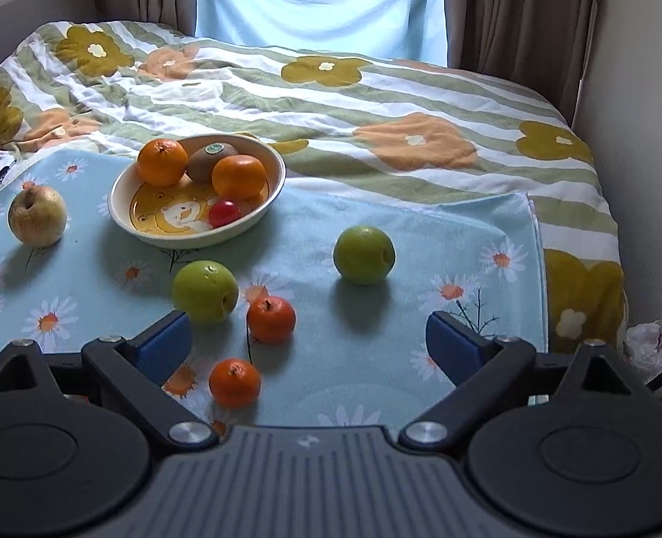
1. Please compare the spot at pixel <555, 204> and the spot at pixel <507, 394> and say which is nearer to the camera.
the spot at pixel <507, 394>
2. Range to the spot at pixel <486, 190>?
746 millimetres
3. please estimate depth for the spot at pixel <6, 90>
887 millimetres
